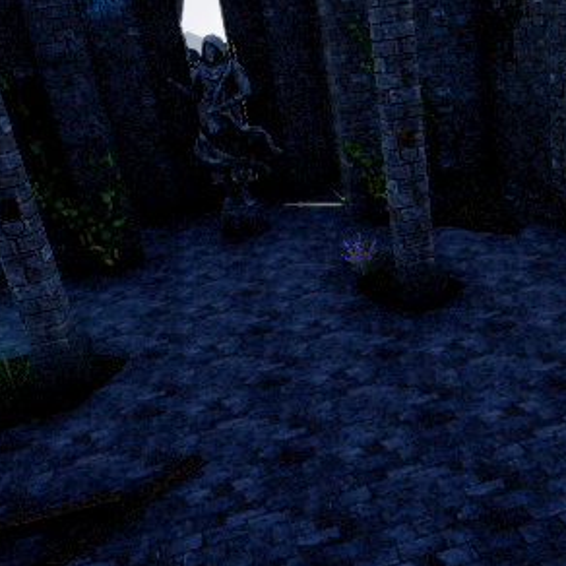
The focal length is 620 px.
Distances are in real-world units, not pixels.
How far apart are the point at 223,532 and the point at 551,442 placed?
3.10 meters

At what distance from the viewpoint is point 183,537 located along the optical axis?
555 cm

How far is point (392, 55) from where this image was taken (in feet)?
24.8

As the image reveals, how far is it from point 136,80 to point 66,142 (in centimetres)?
334

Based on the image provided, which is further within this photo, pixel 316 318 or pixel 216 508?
pixel 316 318

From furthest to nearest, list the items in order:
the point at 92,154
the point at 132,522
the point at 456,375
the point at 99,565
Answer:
the point at 92,154, the point at 456,375, the point at 132,522, the point at 99,565

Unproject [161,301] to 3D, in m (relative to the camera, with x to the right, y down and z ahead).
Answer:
(-2.00, 0.29, 10.78)

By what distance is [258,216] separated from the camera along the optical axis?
1358cm

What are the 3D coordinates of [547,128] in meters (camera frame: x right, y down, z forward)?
(4.81, -2.80, 10.71)

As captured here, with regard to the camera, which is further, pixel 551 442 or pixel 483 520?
pixel 551 442

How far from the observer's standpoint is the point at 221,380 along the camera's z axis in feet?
26.0

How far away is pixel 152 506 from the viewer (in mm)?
6007

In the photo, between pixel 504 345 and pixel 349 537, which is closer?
pixel 349 537

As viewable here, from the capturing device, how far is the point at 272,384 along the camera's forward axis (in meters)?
7.61

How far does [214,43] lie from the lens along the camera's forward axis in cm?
1251

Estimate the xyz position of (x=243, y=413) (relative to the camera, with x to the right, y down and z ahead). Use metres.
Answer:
(-0.41, 1.46, 7.15)

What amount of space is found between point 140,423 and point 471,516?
12.9 feet

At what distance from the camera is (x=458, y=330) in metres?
8.00

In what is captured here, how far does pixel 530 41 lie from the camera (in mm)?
10639

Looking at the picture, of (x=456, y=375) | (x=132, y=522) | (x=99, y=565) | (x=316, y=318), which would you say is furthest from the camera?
(x=316, y=318)

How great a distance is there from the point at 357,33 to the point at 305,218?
13.7 ft

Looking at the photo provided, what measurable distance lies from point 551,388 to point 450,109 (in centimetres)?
796

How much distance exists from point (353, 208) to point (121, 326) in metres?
5.41
